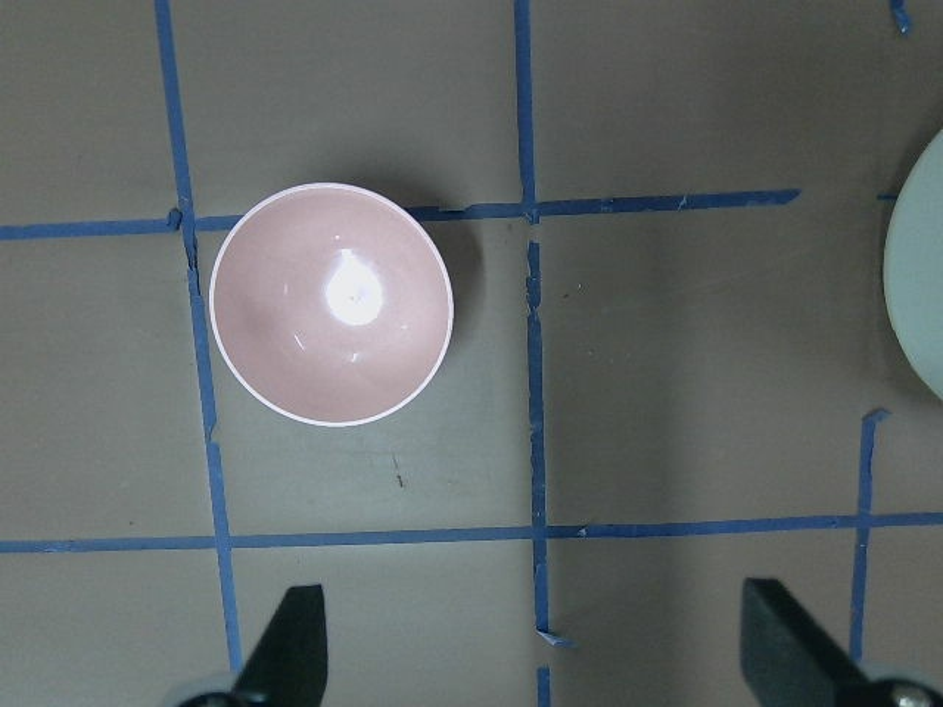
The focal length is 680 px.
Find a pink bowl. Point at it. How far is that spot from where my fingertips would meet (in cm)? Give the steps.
Where the fingertips would meet: pixel (528, 600), depth: about 16.0 cm
Pink bowl: pixel (332, 290), depth: about 47.7 cm
Forward = object depth - fingertip depth = 47.7 - 16.0 = 31.7 cm
Right of the fingertips: about -11.4 cm
Down from the fingertips: about -10.1 cm
Distance = sqrt(forward^2 + right^2 + down^2) = sqrt(31.7^2 + (-11.4)^2 + (-10.1)^2) = 35.2 cm
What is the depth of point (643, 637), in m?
0.53
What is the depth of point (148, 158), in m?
0.47
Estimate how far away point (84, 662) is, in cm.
54.1
